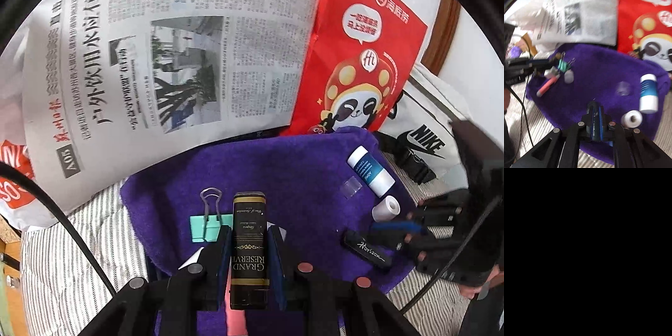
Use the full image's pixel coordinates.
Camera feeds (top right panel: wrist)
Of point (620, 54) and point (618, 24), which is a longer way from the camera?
point (620, 54)

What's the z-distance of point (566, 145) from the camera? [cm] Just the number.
4.8

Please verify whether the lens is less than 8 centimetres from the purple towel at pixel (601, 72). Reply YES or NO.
NO.

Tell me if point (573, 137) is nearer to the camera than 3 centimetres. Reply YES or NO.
NO.

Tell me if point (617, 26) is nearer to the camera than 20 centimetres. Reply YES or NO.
YES.

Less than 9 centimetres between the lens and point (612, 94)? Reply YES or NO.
NO.

